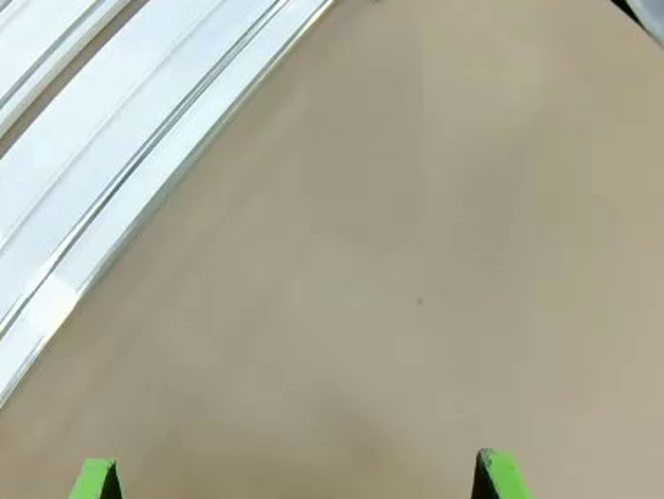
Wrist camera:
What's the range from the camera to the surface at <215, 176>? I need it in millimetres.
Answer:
It's 265 millimetres away.
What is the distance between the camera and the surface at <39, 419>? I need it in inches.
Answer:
Somewhere near 9.0 inches.
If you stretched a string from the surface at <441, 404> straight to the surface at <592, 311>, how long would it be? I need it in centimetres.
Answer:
I'd say 8.9 centimetres.
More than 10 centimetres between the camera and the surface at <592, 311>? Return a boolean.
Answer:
True
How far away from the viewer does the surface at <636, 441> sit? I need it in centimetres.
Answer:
Close to 27.7 centimetres.
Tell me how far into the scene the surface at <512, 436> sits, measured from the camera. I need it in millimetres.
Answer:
Approximately 265 millimetres.
